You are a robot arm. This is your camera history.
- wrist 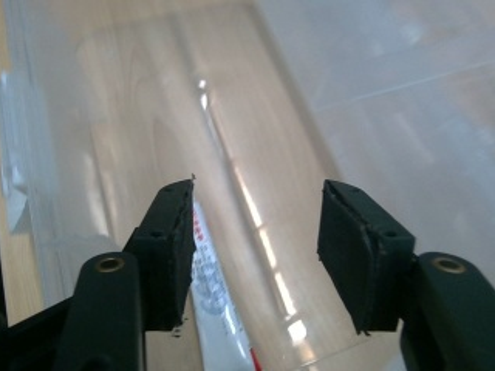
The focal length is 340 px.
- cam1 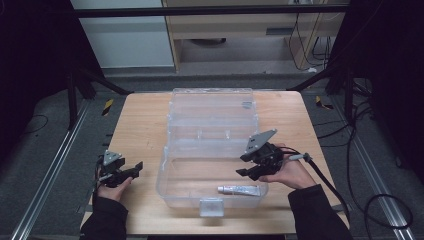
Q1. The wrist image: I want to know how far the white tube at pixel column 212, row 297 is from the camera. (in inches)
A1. 8.4 inches.

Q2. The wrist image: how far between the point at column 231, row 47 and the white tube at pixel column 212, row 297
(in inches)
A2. 8.1 inches.

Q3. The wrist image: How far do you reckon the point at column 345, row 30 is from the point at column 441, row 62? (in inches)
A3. 3.5 inches.

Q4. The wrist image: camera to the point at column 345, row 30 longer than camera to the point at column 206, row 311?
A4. Yes.

